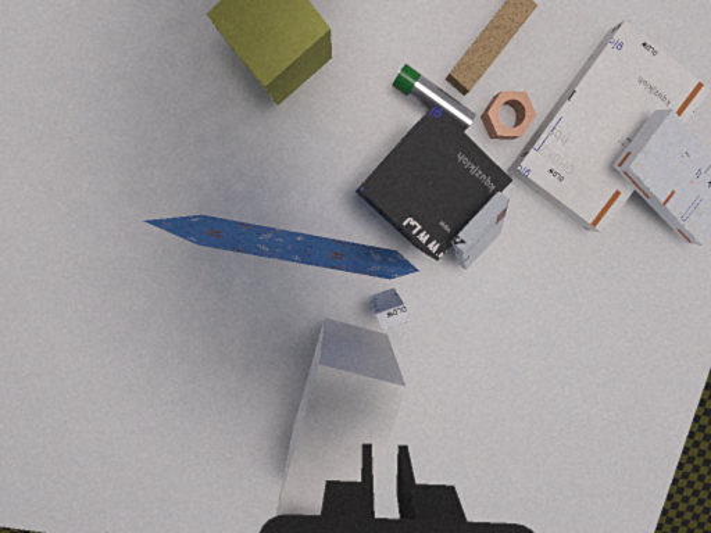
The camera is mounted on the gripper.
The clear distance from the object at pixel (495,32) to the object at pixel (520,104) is 1.8 cm.
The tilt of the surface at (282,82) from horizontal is 90°.
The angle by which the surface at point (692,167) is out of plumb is 75°.
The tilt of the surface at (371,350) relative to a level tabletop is 90°.
